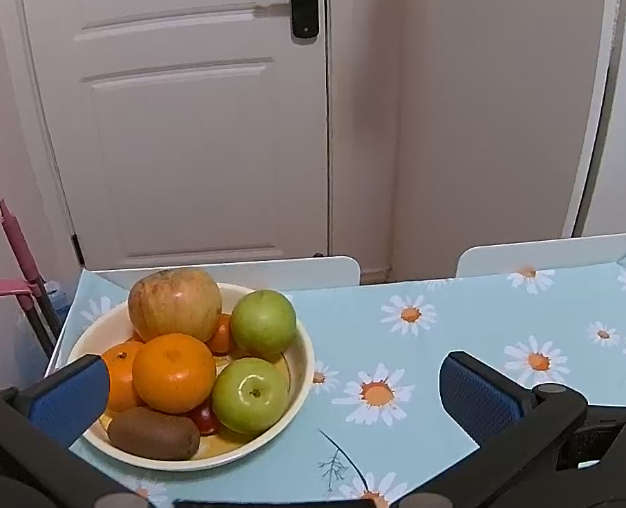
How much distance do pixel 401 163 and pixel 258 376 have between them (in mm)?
1115

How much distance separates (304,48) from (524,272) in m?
0.892

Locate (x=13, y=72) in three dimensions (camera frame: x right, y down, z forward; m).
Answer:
(-0.771, -0.473, 1.116)

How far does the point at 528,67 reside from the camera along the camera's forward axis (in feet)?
2.101

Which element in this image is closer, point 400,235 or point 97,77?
point 97,77

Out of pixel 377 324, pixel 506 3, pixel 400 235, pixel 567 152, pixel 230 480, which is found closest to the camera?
pixel 230 480

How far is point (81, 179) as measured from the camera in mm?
1332

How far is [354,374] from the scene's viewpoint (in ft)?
1.399

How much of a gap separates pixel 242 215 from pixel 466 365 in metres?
1.362

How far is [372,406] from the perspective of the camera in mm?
398

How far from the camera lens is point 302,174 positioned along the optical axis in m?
1.408

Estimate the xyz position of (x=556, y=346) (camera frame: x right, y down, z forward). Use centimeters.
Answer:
(23.0, 8.7, 44.4)

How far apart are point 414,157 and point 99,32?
2.775 ft

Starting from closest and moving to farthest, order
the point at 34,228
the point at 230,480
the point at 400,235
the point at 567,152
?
the point at 230,480, the point at 567,152, the point at 34,228, the point at 400,235

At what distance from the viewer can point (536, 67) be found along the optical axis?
24.38 inches

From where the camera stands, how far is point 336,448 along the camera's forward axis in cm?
36.5

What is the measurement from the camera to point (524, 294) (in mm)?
504

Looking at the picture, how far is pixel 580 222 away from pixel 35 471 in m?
0.684

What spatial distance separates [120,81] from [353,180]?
0.686m

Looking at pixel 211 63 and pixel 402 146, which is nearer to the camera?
pixel 211 63

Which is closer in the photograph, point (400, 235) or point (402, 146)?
point (402, 146)

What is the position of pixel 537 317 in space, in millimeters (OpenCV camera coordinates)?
(223, 63, 477)

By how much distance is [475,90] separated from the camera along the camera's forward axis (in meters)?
0.831
